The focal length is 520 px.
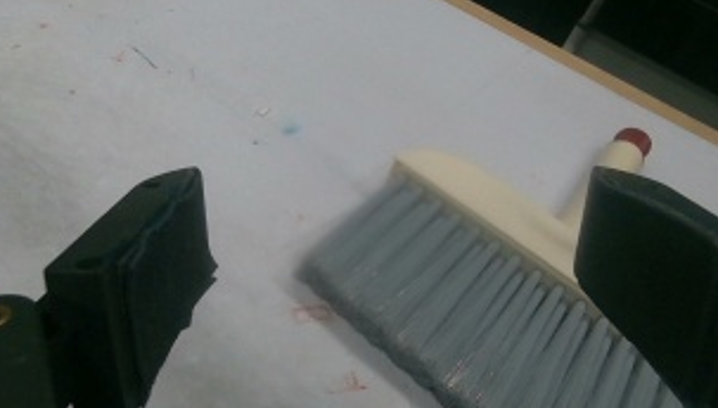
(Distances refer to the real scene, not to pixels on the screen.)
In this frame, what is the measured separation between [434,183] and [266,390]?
10.8 cm

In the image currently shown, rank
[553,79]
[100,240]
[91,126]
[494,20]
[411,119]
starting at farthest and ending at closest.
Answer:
[494,20], [553,79], [411,119], [91,126], [100,240]

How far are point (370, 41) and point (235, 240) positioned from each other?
0.688 ft

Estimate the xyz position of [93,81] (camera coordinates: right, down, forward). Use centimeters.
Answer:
(-12.4, -5.7, 23.6)

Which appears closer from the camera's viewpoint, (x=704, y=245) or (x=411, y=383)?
(x=704, y=245)

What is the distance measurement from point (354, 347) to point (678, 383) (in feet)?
0.377

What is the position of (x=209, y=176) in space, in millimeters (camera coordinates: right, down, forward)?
(-63, -12, 215)

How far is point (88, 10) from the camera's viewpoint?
0.914 ft

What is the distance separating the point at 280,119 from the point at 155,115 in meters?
0.059

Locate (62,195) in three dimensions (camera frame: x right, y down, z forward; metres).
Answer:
(-0.108, -0.003, 0.185)

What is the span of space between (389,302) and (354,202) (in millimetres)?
60

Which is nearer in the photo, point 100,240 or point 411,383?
point 100,240

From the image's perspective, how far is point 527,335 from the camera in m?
0.184

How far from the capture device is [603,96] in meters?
0.400

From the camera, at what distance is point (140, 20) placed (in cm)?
28.8

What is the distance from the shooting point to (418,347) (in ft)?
0.568

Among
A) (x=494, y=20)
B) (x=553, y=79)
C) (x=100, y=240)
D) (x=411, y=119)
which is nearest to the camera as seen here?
(x=100, y=240)

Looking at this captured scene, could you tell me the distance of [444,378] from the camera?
0.554 ft

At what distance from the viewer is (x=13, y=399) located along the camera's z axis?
0.167ft

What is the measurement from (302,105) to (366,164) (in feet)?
0.170

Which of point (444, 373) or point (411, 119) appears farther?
point (411, 119)

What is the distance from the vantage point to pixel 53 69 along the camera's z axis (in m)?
0.234

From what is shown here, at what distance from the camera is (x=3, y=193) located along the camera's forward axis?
0.179m
